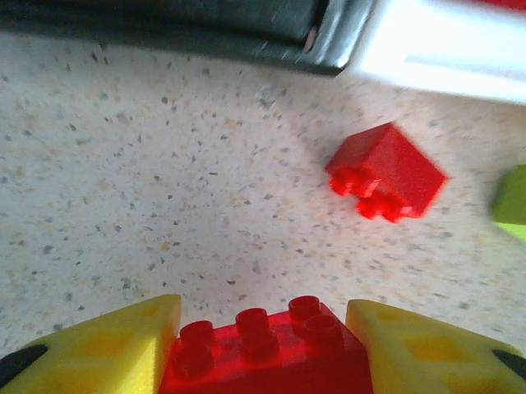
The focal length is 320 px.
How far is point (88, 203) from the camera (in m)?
0.116
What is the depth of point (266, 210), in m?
0.132
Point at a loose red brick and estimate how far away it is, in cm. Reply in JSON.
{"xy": [387, 171], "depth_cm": 11.0}
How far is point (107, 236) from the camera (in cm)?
11.7
